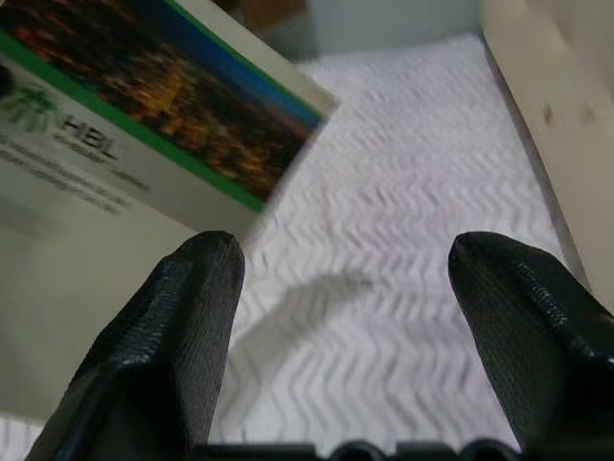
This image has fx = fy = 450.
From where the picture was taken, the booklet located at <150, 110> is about 279 mm away.
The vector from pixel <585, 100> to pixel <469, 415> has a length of 251 mm.
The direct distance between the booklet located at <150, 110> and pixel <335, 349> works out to 238 mm.
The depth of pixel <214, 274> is 80 mm.
